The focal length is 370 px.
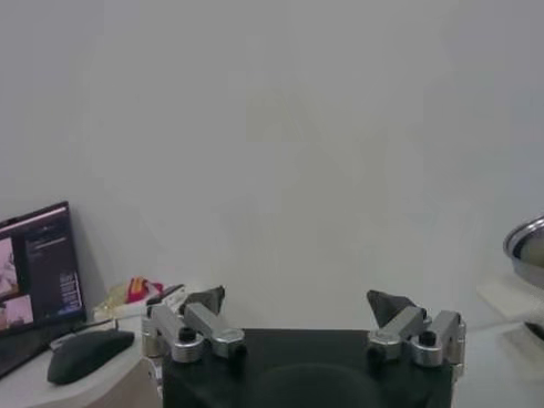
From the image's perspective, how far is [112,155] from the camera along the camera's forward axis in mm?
748

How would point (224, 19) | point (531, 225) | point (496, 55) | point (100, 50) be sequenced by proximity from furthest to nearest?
1. point (100, 50)
2. point (224, 19)
3. point (496, 55)
4. point (531, 225)

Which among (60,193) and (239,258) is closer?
(239,258)

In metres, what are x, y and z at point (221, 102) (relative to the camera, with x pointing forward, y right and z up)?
(0.692, -0.096, 0.190)

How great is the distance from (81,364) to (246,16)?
2.000 feet

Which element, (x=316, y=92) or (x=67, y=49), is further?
(x=67, y=49)

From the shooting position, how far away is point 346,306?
66.5cm

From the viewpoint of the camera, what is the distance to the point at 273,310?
69.4cm

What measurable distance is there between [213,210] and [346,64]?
35.9cm

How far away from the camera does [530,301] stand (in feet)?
0.966

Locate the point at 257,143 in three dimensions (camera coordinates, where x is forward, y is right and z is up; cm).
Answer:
(68.2, -2.7, 11.2)

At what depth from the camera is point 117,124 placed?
0.741 meters

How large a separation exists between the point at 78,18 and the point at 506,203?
881 mm

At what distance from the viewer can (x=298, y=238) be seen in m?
0.676

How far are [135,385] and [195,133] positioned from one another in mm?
438

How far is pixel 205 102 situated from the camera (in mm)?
699

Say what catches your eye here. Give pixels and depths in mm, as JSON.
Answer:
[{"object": "laptop", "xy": [11, 288], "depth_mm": 778}]

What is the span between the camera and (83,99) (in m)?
0.755
